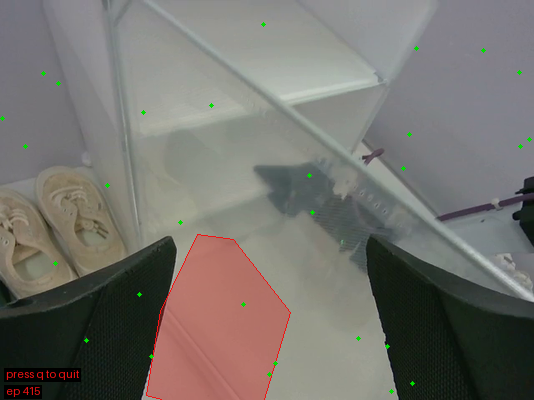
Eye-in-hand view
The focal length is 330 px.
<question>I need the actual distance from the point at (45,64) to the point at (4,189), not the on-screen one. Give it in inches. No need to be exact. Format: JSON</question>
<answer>{"answer_in": 9}</answer>
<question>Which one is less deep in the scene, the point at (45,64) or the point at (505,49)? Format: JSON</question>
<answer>{"answer": "point at (45,64)"}</answer>
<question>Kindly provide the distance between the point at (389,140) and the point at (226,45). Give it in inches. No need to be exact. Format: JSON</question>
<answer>{"answer_in": 26}</answer>
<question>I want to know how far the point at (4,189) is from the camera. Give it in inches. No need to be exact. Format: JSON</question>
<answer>{"answer_in": 21}</answer>
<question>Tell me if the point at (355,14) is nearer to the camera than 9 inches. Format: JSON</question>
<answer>{"answer": false}</answer>
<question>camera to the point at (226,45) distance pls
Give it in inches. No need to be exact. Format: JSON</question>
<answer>{"answer_in": 18}</answer>
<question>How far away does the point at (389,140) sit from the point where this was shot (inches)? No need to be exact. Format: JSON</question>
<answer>{"answer_in": 38}</answer>
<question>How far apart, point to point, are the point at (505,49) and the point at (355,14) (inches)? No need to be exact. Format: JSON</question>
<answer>{"answer_in": 15}</answer>
